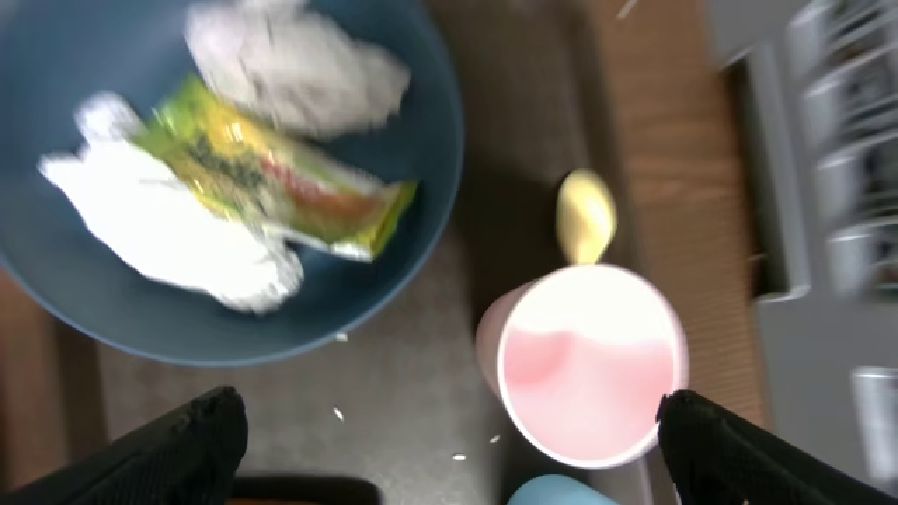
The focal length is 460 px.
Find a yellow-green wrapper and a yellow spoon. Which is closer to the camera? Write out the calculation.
Yellow-green wrapper: at (260, 176), depth ≈ 22.2 cm
Yellow spoon: at (584, 212), depth ≈ 26.3 cm
Comparison: 22.2 < 26.3
Closer to the camera: yellow-green wrapper
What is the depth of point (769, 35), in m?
0.264
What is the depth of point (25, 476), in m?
0.211
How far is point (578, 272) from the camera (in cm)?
17.8
